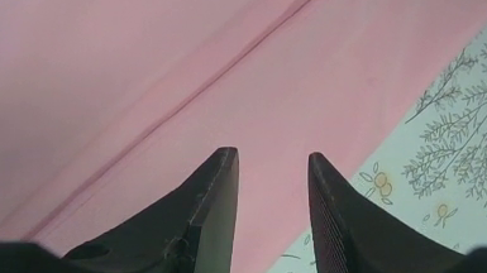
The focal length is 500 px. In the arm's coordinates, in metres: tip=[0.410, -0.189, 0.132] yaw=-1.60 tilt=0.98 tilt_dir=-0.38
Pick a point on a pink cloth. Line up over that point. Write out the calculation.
Pink cloth: pixel (130, 20)
Where the gripper would land: (169, 141)
Gap right in the image ≈ -0.020 m
Gap up in the image ≈ 0.058 m
Image right, in the arm's axes = (cos(yaw), sin(yaw)) = (cos(-1.60), sin(-1.60)) = (-0.029, -1.000)
Image up, in the arm's axes = (-sin(yaw), cos(yaw)) = (1.000, -0.029)
Move = gap right * image right + gap up * image up = -0.020 * (-0.029, -1.000) + 0.058 * (1.000, -0.029) = (0.059, 0.018) m
Goal = tip + move = (0.410, -0.189) + (0.059, 0.018) = (0.469, -0.171) m
Length of the move = sqrt(0.059^2 + 0.018^2) = 0.062 m
Already lined up (within 0.02 m)? 0.062 >= 0.02, so no
